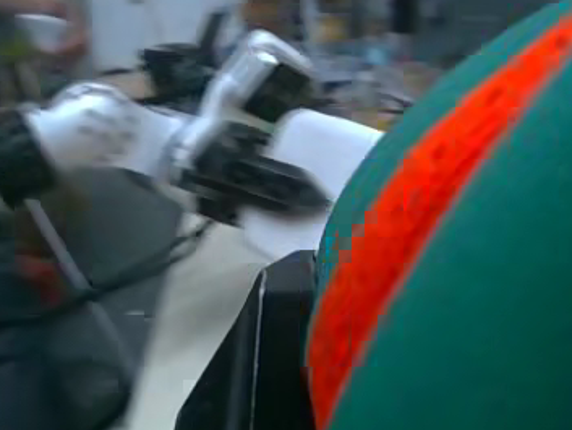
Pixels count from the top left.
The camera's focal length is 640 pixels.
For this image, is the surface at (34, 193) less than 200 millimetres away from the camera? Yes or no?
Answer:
no
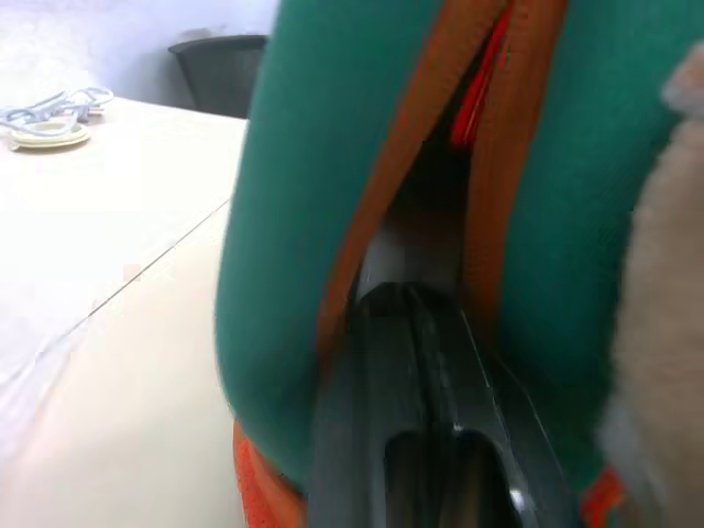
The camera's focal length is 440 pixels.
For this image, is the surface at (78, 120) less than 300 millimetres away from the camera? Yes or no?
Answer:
no
